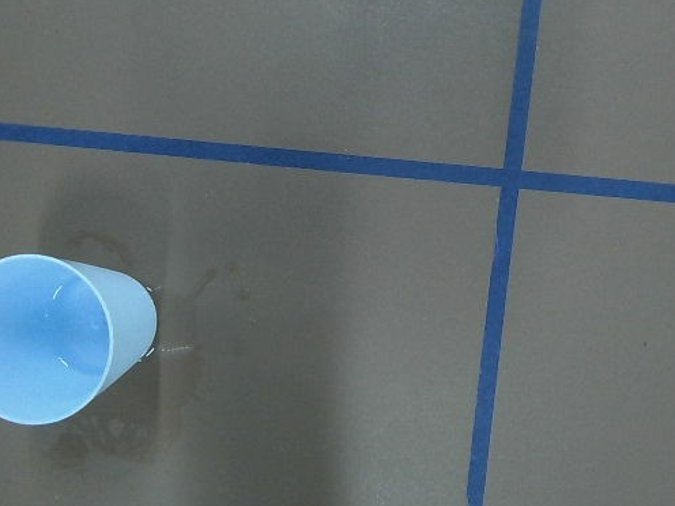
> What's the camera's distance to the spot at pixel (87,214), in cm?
36.7 cm.
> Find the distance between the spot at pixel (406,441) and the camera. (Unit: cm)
35.3 cm.
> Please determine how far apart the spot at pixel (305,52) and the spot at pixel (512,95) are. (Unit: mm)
117 mm.
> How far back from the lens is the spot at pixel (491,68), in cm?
34.7 cm.
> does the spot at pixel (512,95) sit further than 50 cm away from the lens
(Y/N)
N.
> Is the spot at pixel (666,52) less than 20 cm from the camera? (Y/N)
N.
